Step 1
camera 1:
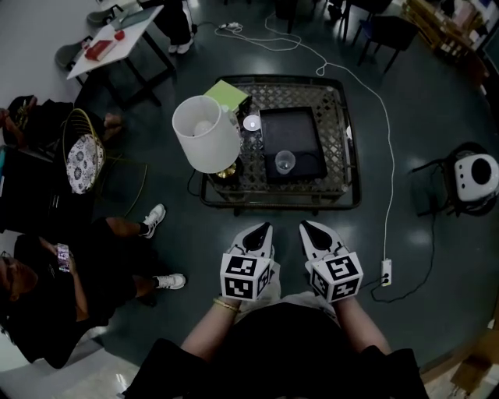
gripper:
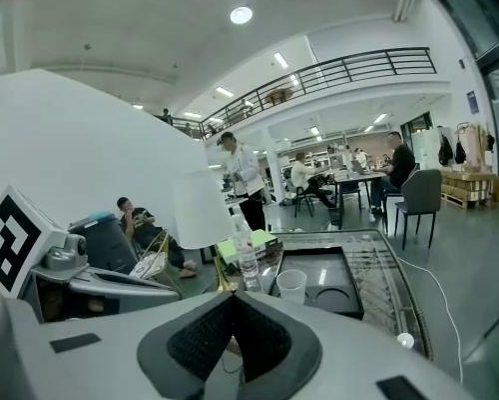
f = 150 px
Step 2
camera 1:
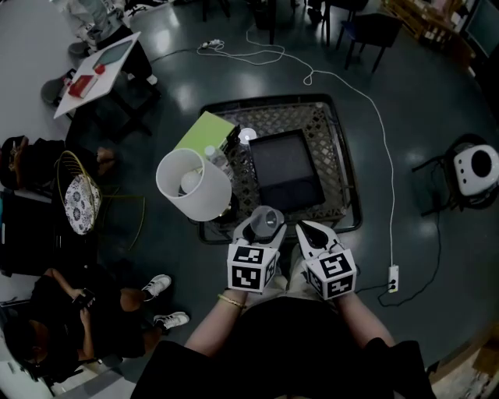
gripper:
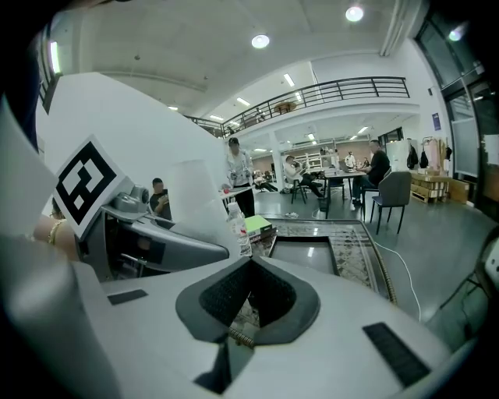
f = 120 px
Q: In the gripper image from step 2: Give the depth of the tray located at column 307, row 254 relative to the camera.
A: Close to 0.38 m.
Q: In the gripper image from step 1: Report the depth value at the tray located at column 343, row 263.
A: About 0.44 m.
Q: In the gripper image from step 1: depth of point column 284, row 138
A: Maybe 4.54 m.
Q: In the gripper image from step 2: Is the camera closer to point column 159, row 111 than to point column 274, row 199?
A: yes
